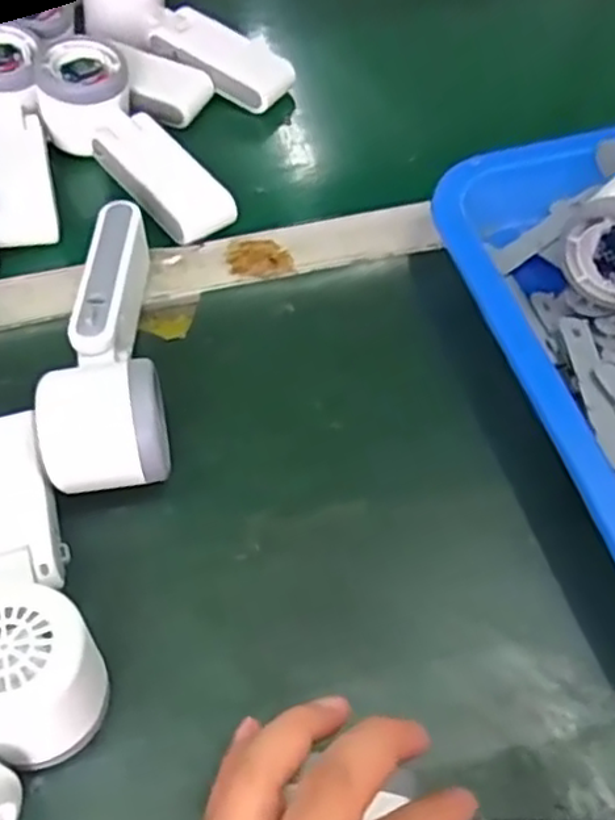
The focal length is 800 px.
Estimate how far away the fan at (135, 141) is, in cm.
49.5
